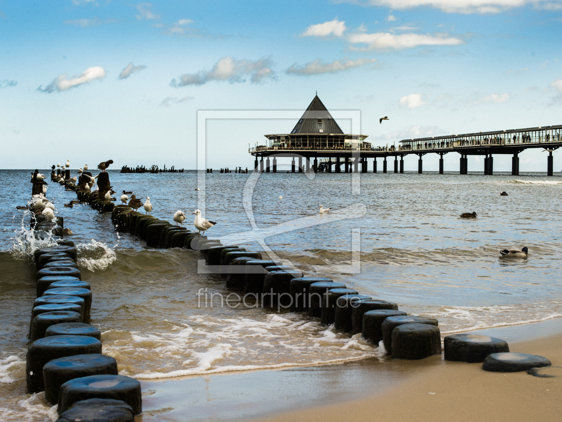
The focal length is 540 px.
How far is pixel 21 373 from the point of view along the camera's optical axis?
4.67 metres

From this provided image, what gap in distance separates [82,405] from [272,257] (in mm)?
8860

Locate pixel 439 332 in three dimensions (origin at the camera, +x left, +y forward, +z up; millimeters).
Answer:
(-1604, 5456, -1226)

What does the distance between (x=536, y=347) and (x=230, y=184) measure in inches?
2399

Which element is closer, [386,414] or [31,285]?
[386,414]

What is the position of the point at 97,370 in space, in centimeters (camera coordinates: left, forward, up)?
(128, 377, -112)

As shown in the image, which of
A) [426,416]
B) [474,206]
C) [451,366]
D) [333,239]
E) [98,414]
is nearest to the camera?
[98,414]

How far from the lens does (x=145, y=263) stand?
34.2 ft

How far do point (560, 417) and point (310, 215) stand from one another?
20.5 metres

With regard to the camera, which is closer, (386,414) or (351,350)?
(386,414)

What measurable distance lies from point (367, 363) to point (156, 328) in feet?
8.57

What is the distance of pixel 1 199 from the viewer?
32024 mm

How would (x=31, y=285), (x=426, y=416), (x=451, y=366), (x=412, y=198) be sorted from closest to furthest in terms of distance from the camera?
1. (x=426, y=416)
2. (x=451, y=366)
3. (x=31, y=285)
4. (x=412, y=198)

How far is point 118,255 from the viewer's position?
10814 millimetres

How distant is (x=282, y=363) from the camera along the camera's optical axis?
5016mm

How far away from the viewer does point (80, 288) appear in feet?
20.0

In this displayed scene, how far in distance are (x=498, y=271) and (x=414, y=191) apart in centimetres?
3455

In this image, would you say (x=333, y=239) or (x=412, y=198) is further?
(x=412, y=198)

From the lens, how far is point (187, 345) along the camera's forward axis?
5633mm

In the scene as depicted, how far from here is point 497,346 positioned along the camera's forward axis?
4785mm

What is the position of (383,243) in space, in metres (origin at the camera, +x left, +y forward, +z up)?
(-2.71, 14.28, -0.87)

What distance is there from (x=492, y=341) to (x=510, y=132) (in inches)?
3049

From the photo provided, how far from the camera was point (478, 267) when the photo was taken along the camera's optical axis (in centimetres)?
1098
